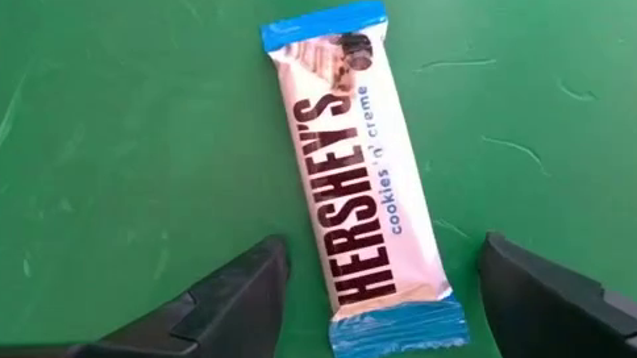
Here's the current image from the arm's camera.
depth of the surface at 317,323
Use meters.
0.102 m
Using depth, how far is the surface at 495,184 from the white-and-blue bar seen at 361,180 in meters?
0.035 m
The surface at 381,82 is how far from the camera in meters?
0.099 m
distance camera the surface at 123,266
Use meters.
0.106 m
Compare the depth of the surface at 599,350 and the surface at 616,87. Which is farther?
The surface at 616,87
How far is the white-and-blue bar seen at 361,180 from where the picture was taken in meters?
0.097 m
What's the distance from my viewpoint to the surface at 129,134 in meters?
0.109 m
